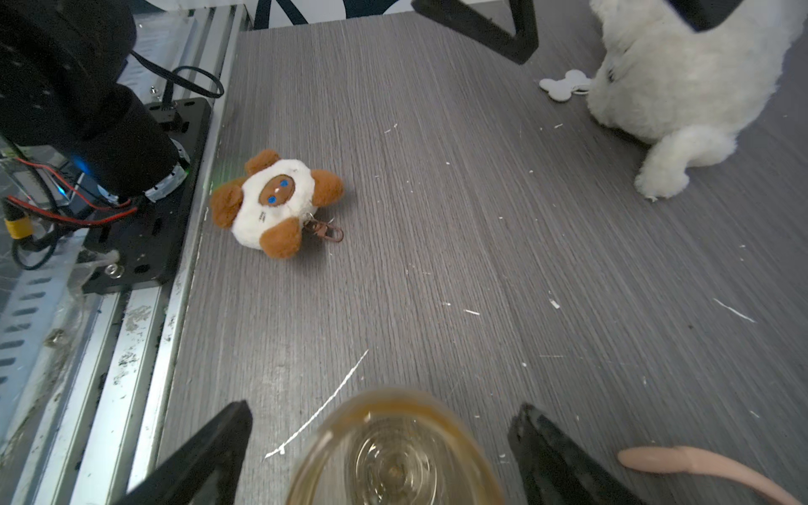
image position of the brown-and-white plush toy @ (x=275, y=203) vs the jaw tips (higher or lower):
Higher
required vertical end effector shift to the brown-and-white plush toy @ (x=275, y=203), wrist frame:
Up by 3.0 centimetres
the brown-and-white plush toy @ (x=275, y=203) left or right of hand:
Left
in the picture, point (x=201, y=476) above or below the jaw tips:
Below
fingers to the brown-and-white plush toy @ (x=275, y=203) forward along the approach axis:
12.6 centimetres
